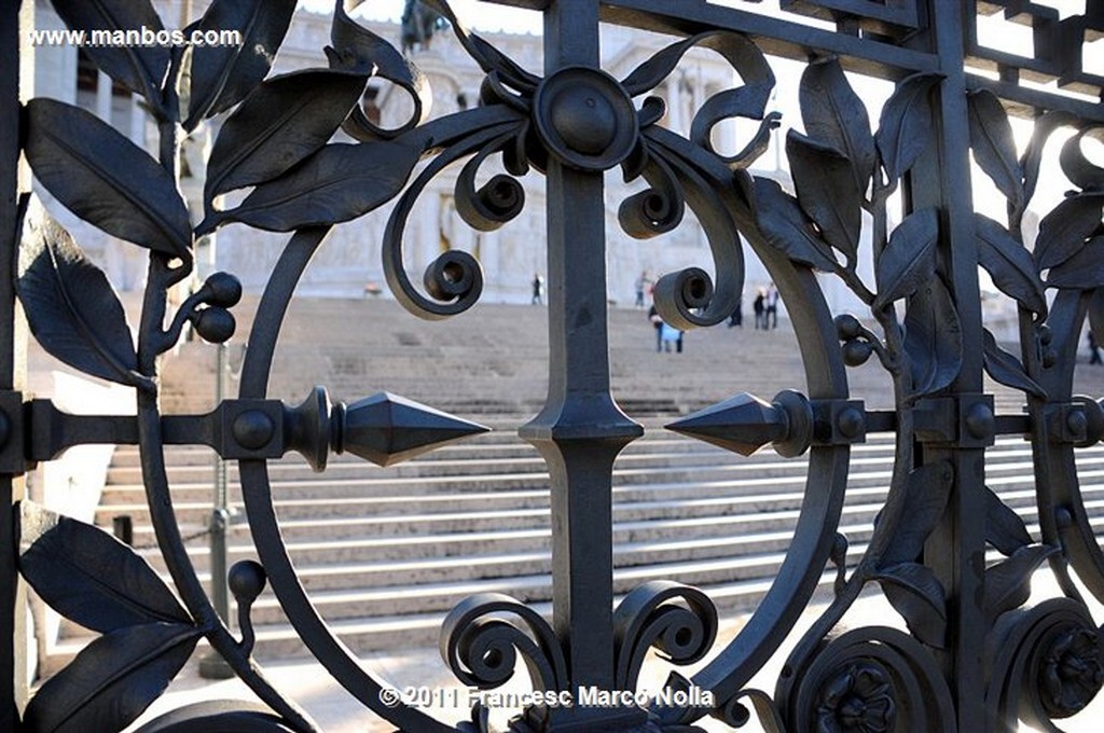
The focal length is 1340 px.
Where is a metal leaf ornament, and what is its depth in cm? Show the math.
Location: (325, 188)
Endpoints: (196, 232), (419, 154)
Size in the image = √((419 - 196)² + (232 - 154)²) = 236 px
True size ≈ 20.8 cm
Distance = focal length · true size / size in the image = 1340 · 20.8 / 236 = 118.1 cm
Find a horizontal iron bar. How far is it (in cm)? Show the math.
Location: (124, 430)
Endpoints: (29, 428), (280, 442)
Size in the image = √((280 - 29)² + (442 - 428)²) = 251 px
True size ≈ 21.0 cm
Distance = focal length · true size / size in the image = 1340 · 21.0 / 251 = 112.1 cm
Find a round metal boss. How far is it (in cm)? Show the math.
Location: (585, 119)
Endpoints: (547, 79), (624, 158)
Size in the image = √((624 - 547)² + (158 - 79)²) = 110 px
True size ≈ 10.6 cm
Distance = focal length · true size / size in the image = 1340 · 10.6 / 110 = 129.1 cm
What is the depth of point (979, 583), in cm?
143.2
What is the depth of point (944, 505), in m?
1.432
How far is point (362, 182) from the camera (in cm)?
118.8
